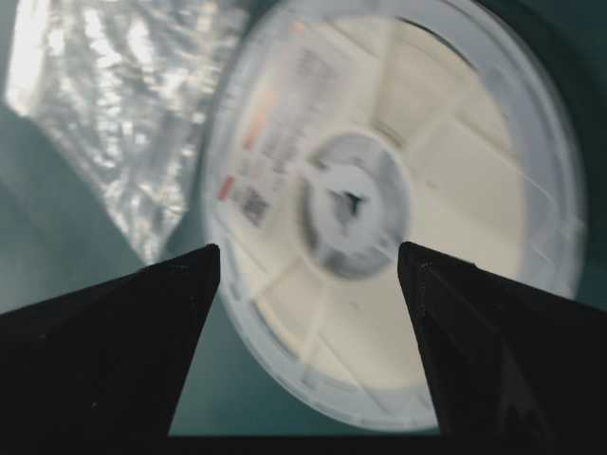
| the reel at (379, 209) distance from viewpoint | 0.225 m. |
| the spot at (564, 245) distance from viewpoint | 0.184 m. |
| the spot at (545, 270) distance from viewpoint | 0.187 m. |
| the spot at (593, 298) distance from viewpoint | 0.188 m. |
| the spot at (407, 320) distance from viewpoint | 0.221 m. |
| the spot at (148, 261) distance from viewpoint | 0.346 m. |
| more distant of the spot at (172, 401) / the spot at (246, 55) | The spot at (246, 55). |
